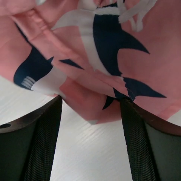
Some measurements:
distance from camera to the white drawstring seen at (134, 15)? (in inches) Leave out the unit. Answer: 5.7
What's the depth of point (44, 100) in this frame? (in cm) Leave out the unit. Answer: 19.3
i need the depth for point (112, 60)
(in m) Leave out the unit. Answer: 0.154
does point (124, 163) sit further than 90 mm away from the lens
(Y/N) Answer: Y
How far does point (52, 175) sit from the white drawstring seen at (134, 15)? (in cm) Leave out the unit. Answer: 24.0
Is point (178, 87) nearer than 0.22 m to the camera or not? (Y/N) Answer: Y
